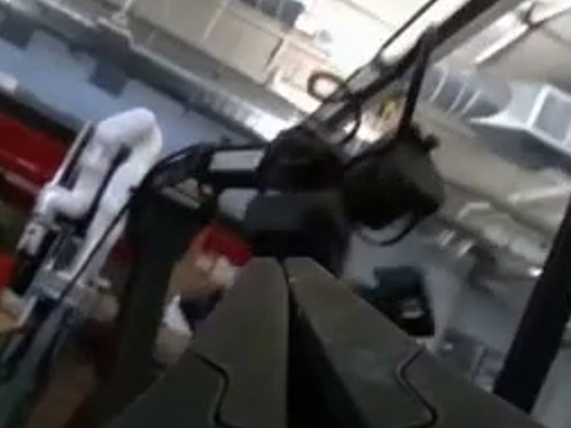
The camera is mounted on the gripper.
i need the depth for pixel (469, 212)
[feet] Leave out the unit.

17.3

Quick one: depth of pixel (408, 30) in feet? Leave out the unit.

12.0

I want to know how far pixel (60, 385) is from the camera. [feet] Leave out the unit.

7.6

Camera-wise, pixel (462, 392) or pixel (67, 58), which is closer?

pixel (462, 392)

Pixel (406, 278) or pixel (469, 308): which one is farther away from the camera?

pixel (469, 308)

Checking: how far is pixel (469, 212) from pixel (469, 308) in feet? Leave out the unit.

2.2

